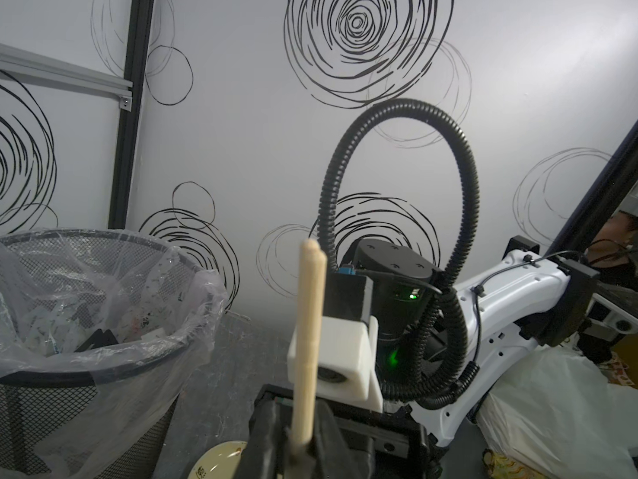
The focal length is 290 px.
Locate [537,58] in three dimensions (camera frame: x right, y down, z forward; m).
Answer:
(0.408, -0.320, 0.597)

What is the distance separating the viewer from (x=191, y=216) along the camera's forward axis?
0.736m

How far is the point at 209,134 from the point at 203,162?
64 millimetres

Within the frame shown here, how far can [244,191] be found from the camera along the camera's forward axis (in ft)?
2.321

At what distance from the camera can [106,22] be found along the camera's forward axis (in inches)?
21.83

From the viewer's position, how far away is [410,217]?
2.271 ft

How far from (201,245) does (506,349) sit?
0.675 m

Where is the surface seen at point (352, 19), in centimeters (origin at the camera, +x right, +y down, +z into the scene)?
(6.5, -41.2, 59.9)

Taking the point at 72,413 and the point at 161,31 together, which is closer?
the point at 72,413

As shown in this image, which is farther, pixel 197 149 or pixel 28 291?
pixel 197 149

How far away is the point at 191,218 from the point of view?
29.00 inches

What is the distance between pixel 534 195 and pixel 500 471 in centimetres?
53.6

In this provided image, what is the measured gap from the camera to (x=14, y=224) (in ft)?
1.634

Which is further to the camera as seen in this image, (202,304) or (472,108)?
(472,108)

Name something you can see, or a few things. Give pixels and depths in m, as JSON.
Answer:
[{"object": "bin", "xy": [69, 374], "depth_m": 0.185}]

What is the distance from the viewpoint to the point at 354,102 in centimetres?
63.8

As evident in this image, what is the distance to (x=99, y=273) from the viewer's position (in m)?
0.360

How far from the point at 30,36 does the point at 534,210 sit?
98.6cm
